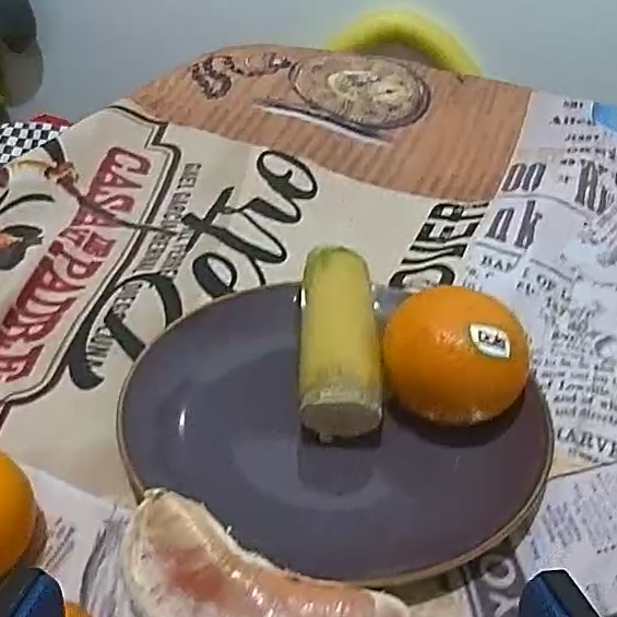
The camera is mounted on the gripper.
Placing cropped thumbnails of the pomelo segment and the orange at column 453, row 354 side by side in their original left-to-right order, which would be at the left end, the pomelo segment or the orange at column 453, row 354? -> the pomelo segment
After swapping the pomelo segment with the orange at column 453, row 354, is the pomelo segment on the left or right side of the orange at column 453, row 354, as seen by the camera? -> right
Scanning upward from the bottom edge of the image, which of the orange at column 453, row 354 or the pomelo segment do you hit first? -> the pomelo segment
